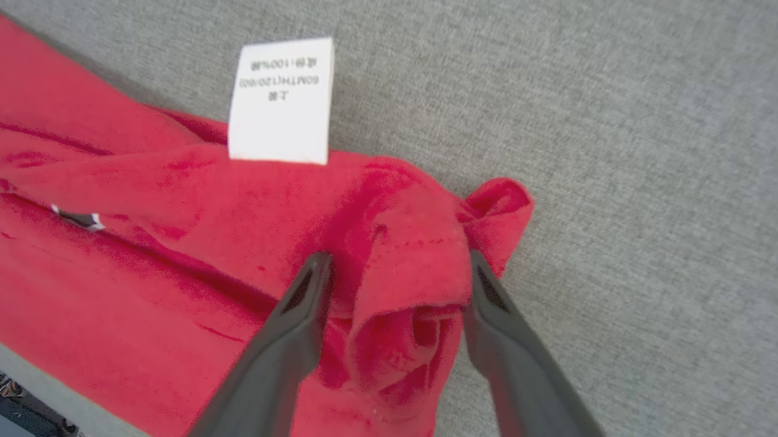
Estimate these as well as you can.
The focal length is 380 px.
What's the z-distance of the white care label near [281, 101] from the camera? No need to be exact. 10 centimeters.
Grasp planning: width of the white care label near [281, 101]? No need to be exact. roughly 3 centimeters
